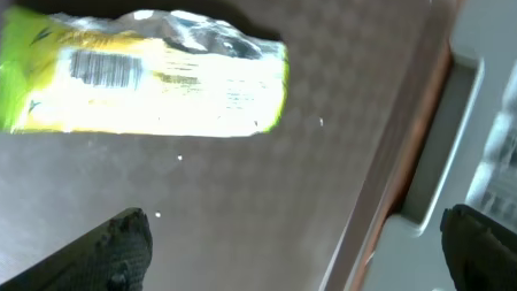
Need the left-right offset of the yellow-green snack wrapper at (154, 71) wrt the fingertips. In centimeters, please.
6 centimeters to the left

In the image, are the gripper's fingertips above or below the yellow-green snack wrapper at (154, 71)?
below

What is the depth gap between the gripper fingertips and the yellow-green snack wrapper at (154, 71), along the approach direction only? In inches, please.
around 3 inches

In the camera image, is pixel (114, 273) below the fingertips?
yes

